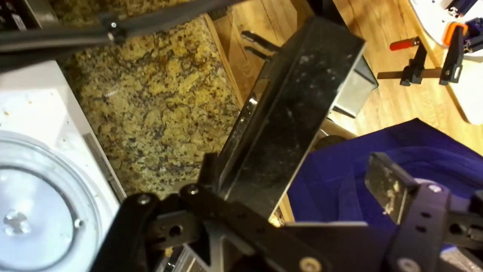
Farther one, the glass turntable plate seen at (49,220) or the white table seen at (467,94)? the white table
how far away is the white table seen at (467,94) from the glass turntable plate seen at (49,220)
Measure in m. 0.756 m
